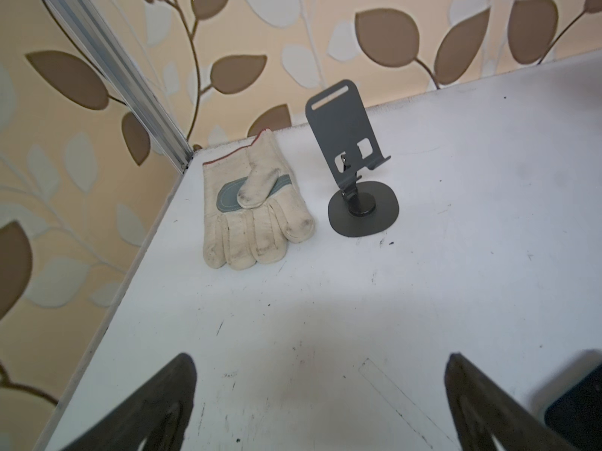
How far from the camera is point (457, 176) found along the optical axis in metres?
0.280

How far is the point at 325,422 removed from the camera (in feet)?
0.597

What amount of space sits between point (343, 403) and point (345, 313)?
0.064 meters

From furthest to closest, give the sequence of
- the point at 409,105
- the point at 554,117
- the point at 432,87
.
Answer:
the point at 432,87, the point at 409,105, the point at 554,117

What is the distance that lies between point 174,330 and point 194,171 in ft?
0.900

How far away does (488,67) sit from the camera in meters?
0.399

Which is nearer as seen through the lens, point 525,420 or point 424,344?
point 525,420

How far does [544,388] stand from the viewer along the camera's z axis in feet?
0.502

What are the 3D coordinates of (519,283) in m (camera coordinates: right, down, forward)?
(0.180, 0.045, 0.194)

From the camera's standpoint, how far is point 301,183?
356mm

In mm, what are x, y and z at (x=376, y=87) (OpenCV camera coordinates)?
(135, -230, 435)

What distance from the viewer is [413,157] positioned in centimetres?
32.0

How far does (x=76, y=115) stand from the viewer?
1.215 ft

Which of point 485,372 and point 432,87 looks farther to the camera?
point 432,87

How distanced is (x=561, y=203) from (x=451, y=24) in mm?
304

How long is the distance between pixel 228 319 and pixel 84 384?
0.153m

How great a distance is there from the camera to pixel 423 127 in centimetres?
35.1

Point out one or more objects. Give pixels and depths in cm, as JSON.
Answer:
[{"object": "work glove", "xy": [252, 210], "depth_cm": 33.1}]
